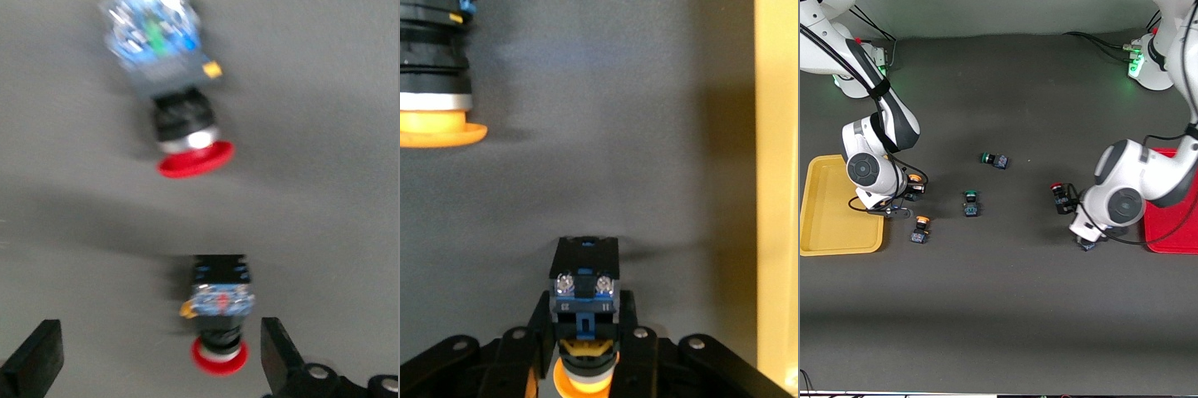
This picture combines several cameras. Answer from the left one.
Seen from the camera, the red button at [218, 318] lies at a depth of 0.21 meters.
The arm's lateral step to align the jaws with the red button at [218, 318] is 0.03 meters to the right.
